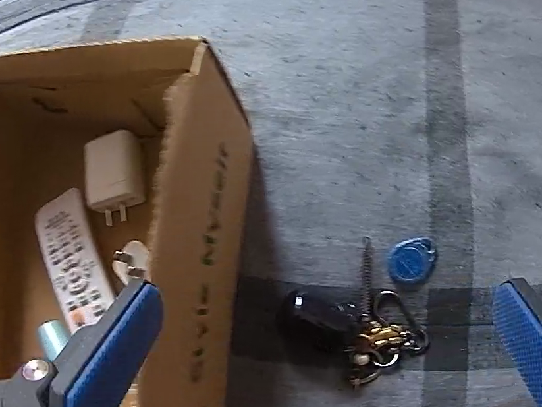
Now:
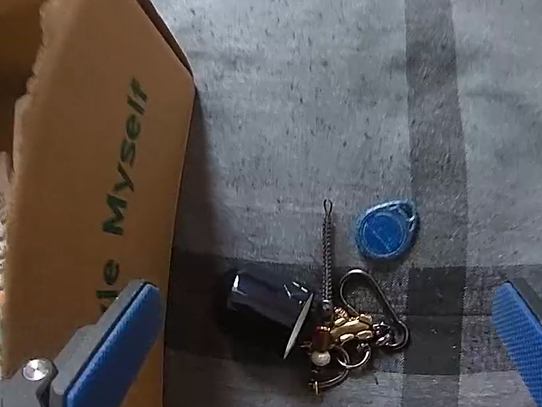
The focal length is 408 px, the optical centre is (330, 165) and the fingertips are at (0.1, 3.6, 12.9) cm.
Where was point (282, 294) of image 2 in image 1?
[334, 309]
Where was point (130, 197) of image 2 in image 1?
[218, 235]
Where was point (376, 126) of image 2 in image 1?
[403, 179]
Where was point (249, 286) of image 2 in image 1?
[306, 304]
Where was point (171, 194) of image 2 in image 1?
[238, 230]
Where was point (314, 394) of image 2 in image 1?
[354, 389]
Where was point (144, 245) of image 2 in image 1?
[223, 273]
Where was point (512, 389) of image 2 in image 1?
[509, 382]
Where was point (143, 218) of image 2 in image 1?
[223, 251]
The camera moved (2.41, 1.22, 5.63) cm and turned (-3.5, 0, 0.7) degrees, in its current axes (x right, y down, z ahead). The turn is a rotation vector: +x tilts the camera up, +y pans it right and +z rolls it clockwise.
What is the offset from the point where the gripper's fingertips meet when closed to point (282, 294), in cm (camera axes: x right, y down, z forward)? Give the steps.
Match in image 1: (334, 309)
Lens distortion: small
Without the rotation = (334, 309) rotated by (3.5, 0, -0.7) degrees = (335, 281)
Parallax in x = 335 - 282 = 53 px
Pixels from centre = 335 - 330 = 5 px
Depth = (focal length · move right - pixels from centre · move ahead) / parallax = (408 · 2.41 - 5 · 5.63) / 53 = (983.28 - 28.15) / 53 = 955.13 / 53 = 18.0 cm
Right of the camera ≈ -2.2 cm
Down from the camera ≈ 5.9 cm
Offset = (right, down, depth) - fingertips = (-2.2, 5.9, 18.0) - (0.1, 3.6, 12.9) = (-2.3, 2.3, 5.1) cm
Between the fingers? no
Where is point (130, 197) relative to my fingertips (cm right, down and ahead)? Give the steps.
Match in image 1: (218, 235)
Lens distortion: too large to triangulate
Depth by eye ≈ 15.8 cm
Right of the camera ≈ -8.5 cm
Down from the camera ≈ 1.4 cm
Offset = (right, down, depth) - fingertips = (-8.5, 1.4, 15.8) - (0.1, 3.6, 12.9) = (-8.6, -2.2, 2.9) cm
Between the fingers? no
